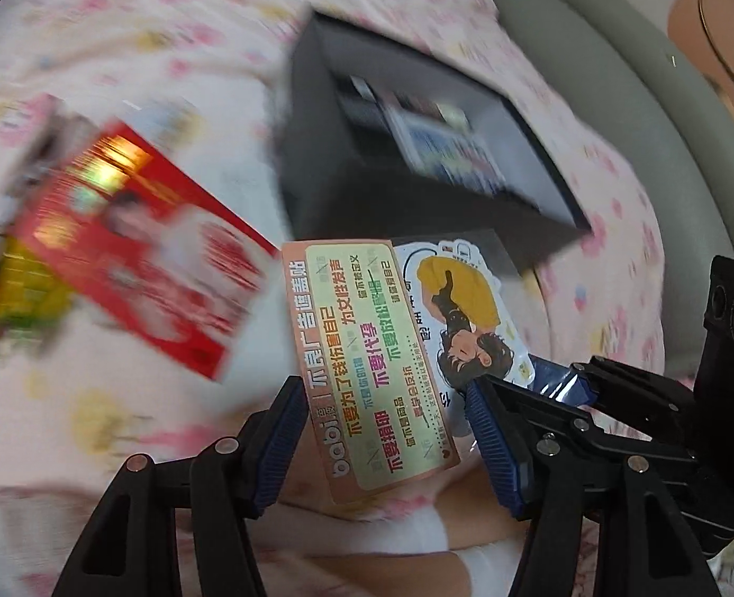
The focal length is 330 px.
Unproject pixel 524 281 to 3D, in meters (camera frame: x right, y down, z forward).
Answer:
(0.186, -0.021, 0.353)

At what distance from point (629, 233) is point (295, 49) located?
1.716 ft

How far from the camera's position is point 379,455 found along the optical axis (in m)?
0.106

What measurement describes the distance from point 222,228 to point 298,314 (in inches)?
3.60

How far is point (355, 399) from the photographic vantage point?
111mm

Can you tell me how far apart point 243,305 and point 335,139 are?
0.104 m

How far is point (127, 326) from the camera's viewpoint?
13.0 cm

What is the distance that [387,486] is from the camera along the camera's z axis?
0.103 meters

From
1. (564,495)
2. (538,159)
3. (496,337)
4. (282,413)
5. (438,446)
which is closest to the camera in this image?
(564,495)

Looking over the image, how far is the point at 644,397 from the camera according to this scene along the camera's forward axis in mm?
103

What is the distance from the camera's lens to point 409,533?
216 millimetres

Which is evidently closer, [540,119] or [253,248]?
[253,248]

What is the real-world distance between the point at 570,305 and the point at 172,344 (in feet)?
1.336

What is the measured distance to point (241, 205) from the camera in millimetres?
205

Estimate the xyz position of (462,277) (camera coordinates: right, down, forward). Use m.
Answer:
(0.043, -0.009, 0.142)

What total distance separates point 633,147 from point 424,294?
823 millimetres

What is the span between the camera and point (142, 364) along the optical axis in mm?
141

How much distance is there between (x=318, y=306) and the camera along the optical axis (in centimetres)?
12.1

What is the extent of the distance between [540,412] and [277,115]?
282 millimetres

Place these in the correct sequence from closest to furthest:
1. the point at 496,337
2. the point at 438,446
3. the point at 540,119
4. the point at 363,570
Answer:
the point at 438,446 → the point at 496,337 → the point at 363,570 → the point at 540,119

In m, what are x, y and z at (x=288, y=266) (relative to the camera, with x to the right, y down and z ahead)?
(-0.031, -0.012, 0.125)

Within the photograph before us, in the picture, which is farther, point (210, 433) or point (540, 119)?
point (540, 119)

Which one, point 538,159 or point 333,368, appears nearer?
point 333,368
